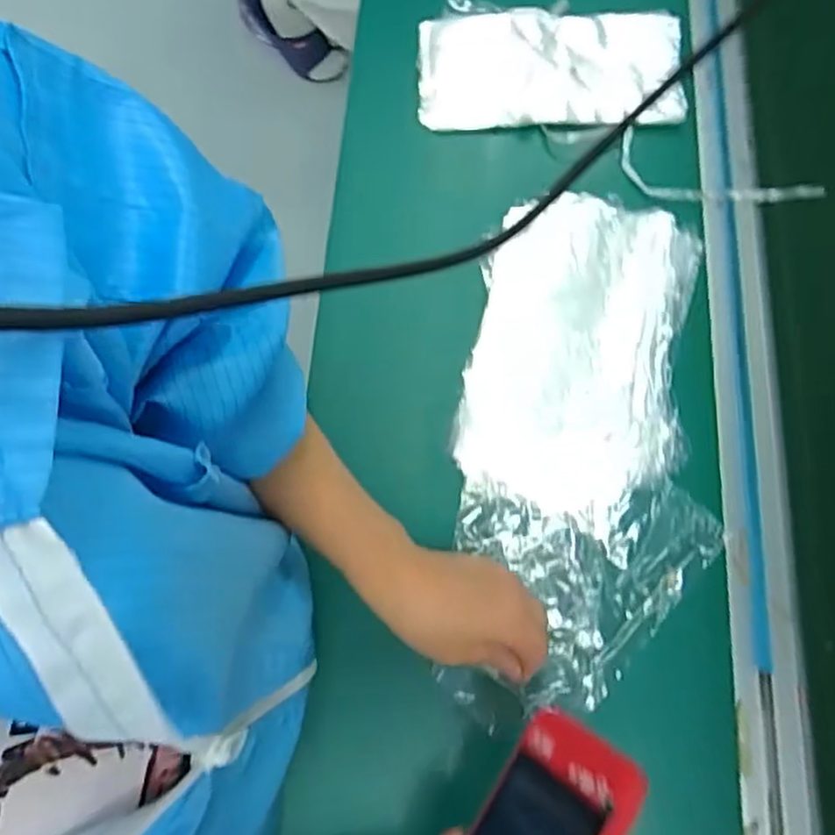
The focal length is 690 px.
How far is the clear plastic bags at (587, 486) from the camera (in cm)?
49.6
